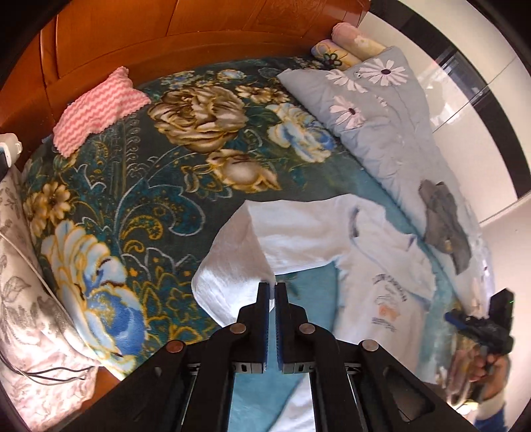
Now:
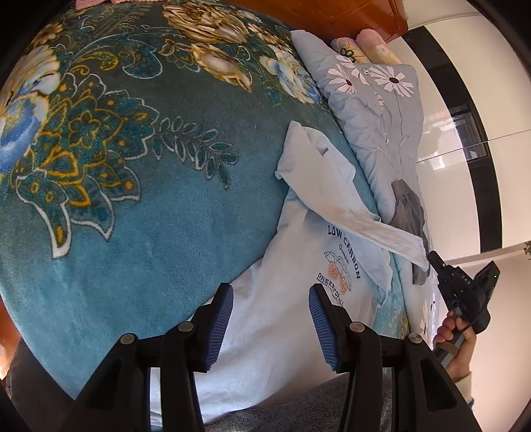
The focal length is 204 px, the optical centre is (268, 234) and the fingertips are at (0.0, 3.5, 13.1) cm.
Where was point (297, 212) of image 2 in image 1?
[349, 285]
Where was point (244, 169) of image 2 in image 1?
[305, 276]
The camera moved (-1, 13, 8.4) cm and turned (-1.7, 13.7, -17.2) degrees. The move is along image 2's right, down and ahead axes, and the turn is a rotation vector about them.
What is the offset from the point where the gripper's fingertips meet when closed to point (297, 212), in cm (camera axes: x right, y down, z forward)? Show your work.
Match in image 1: (349, 285)
Lens distortion: too large to triangulate
Depth ~ 24.3 cm
Right of the camera = (x - centre x) * depth / focal length = (297 - 268) * 24.3 / 204 = 3.5 cm
Down from the camera = (y - centre y) * depth / focal length = (212 - 234) * 24.3 / 204 = -2.6 cm
Offset = (right, down, depth) - fingertips = (3.5, -2.6, 24.3) - (0.0, 3.5, 13.1) = (3.5, -6.1, 11.2) cm
Between the fingers? no
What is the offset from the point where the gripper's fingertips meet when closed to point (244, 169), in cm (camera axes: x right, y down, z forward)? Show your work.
Match in image 1: (305, 276)
Lens distortion: small
Without the rotation = (305, 276) rotated by (1.7, -13.7, 17.2) degrees = (243, 271)
Shift in y = 271 - 169 = 102 px
Pixels from centre = 271 - 234 = 37 px
Depth = (focal length * move down - pixels from centre * move ahead) / shift = (204 * 13 - 37 * 8.4) / 102 = (2652 - 310.8) / 102 = 2341.2 / 102 = 23.0 cm
Right of the camera ~ -2.8 cm
Down from the camera ~ -7.5 cm
Offset = (right, down, depth) - fingertips = (-2.8, -7.5, 23.0) - (0.0, 3.5, 13.1) = (-2.8, -11.0, 9.9) cm
Between the fingers? no
